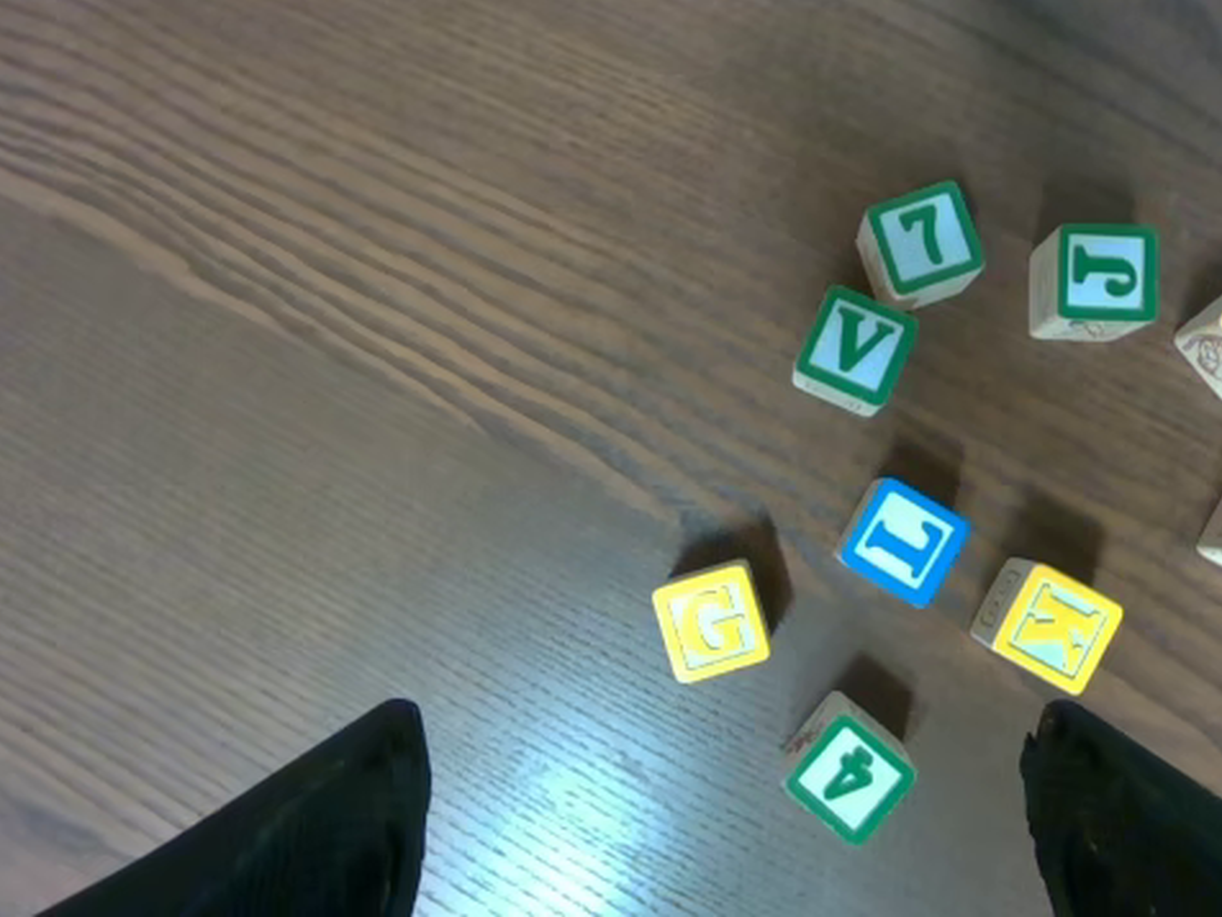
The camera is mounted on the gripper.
Question: in the photo, does the yellow-faced cube located at (709, 620) have to go down or up to get to the green-lettered cube located at (858, 342)?
Answer: Up.

Question: Is the green-lettered cube located at (858, 342) over 6.4 centimetres wide? Answer yes or no.
Answer: No.

Question: Is the width of the yellow-faced cube located at (709, 620) greater than 1 centimetre? Answer yes or no.
Answer: Yes.

Question: Does the green-lettered cube located at (858, 342) need to be pushed right or left to be horizontally centred in the photo?
Answer: Left.

